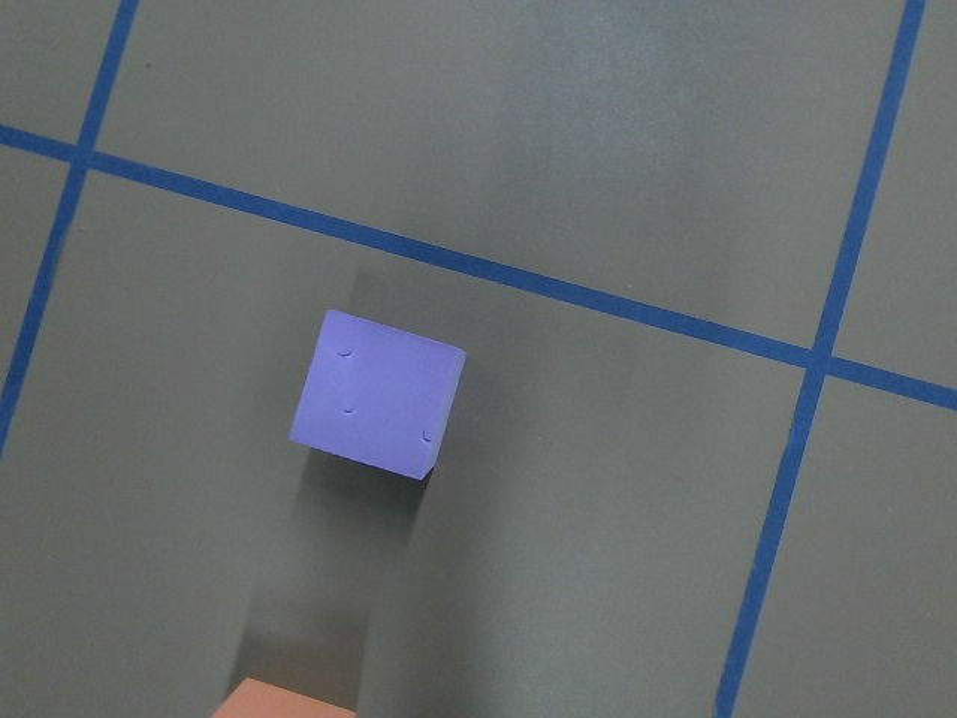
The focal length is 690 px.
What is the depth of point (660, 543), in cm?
35.5
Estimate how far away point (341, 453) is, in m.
0.302
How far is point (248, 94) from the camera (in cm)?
37.3
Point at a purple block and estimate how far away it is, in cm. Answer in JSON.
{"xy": [380, 382], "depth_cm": 30.4}
